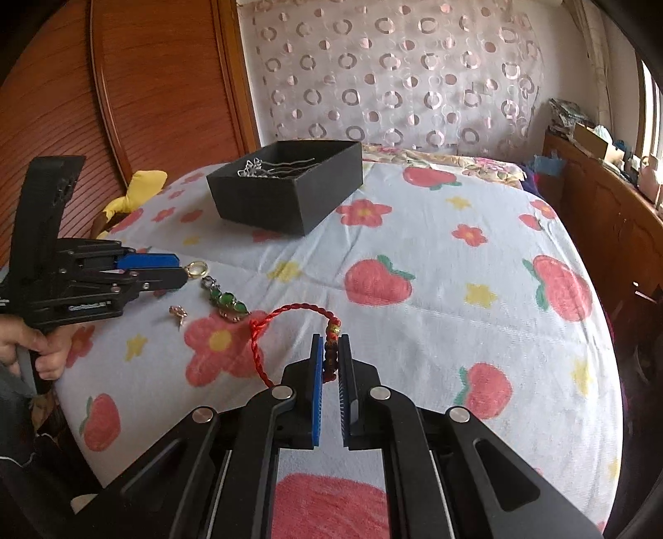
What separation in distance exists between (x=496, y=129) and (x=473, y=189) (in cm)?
182.4

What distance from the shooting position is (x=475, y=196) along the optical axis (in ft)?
0.868

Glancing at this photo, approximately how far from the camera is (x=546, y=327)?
5.13 inches

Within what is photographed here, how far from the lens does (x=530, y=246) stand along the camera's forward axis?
191mm

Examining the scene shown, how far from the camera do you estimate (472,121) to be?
1422 millimetres

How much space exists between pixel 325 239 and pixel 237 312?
0.100 metres

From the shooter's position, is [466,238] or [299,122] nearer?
[466,238]

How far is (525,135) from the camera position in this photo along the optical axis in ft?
4.178

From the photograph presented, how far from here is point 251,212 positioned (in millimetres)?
238

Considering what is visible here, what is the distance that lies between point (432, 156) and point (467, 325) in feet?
4.076

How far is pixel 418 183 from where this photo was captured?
0.295m

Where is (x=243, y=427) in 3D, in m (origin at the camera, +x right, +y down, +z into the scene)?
(-0.025, 0.042, 0.061)

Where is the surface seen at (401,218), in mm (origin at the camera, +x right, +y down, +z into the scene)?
(69, -59, 237)

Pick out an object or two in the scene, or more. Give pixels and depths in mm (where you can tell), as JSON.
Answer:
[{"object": "wooden headboard", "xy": [145, 83]}, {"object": "red cord bracelet", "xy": [290, 328]}, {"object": "green-stone bracelet", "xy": [228, 302]}, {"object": "yellow plush", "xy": [137, 191], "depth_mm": 552}, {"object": "black box", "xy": [290, 194], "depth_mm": 196}, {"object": "gold ring", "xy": [197, 268]}]

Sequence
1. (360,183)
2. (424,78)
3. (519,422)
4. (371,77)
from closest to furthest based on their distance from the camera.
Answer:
(519,422) < (360,183) < (424,78) < (371,77)

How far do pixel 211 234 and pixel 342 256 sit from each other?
6.03 inches

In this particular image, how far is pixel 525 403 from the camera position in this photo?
10.0cm

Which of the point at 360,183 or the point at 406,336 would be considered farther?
the point at 360,183
